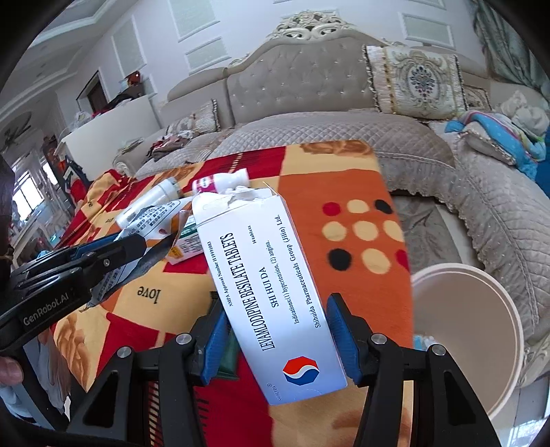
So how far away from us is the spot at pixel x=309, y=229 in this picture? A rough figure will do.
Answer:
11 inches
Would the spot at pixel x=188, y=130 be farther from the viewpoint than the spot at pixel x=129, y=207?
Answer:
yes
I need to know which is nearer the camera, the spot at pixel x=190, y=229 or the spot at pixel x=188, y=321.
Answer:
the spot at pixel x=188, y=321
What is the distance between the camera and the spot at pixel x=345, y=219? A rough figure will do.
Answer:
11 inches
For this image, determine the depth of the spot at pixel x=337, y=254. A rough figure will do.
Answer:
9 inches
